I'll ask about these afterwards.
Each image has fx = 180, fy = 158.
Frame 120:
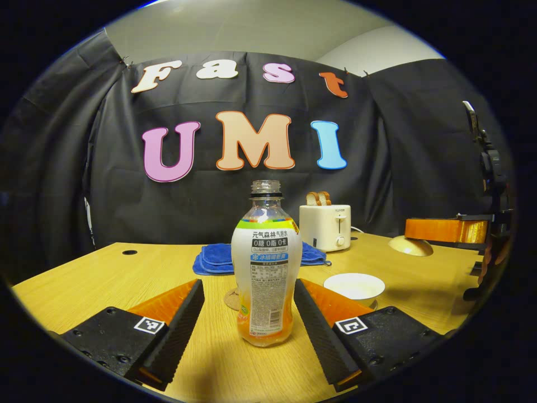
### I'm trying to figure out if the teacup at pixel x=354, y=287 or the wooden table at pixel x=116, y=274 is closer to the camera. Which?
The teacup is nearer.

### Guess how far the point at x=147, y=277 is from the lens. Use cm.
It's about 29.2 centimeters away.

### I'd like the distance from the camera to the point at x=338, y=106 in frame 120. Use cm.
Approximately 89.8 centimeters.

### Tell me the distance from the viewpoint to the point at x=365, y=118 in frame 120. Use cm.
Close to 87.8 centimeters.

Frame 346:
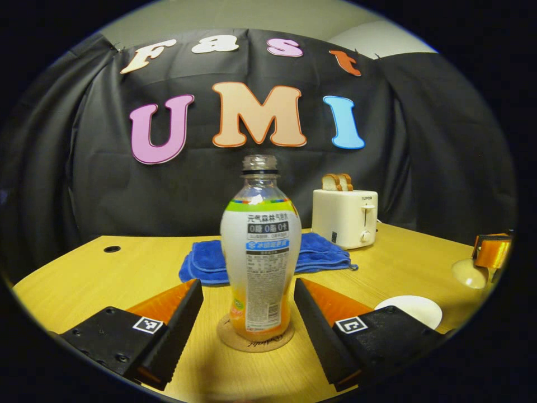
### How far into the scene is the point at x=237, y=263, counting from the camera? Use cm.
It's about 11.5 centimeters away.

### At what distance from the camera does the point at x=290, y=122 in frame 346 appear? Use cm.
Depth: 65.6 centimeters.

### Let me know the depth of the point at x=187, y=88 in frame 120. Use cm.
Around 71.2 centimeters.

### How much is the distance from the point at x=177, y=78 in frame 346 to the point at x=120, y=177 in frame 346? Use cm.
About 53.9 centimeters, straight-line.

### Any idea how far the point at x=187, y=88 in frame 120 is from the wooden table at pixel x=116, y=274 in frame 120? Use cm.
Somewhere around 100.0 centimeters.

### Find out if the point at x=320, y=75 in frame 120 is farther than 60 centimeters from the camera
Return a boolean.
true

